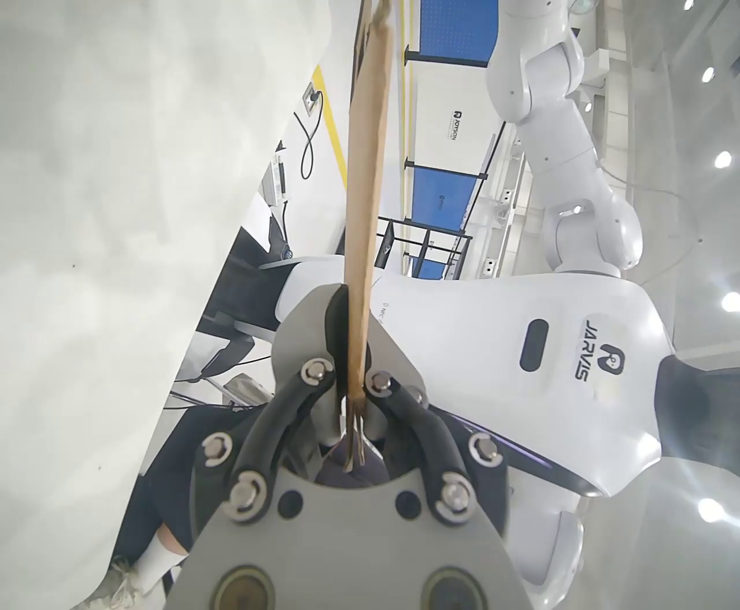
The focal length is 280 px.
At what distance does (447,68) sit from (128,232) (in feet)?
11.987

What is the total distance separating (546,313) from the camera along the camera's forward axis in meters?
0.349

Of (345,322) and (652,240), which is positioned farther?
(652,240)

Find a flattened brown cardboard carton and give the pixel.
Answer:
(366, 172)

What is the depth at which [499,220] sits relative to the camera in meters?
4.683

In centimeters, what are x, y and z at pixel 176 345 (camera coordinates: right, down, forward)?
(-23.9, 4.8, 36.7)

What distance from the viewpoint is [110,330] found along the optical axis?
10.81 inches

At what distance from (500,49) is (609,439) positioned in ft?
1.670

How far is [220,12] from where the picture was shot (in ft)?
0.916

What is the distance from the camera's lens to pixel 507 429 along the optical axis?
344 mm

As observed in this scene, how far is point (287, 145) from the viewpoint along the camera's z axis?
1393 mm

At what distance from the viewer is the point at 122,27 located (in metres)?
0.200

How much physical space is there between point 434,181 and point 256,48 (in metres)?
4.054

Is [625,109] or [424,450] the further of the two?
[625,109]

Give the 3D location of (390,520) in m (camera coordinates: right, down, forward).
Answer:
(0.008, 0.043, 0.054)

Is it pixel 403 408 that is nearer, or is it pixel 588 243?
pixel 403 408

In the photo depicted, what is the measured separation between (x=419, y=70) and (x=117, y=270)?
3772mm

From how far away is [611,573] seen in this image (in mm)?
2836
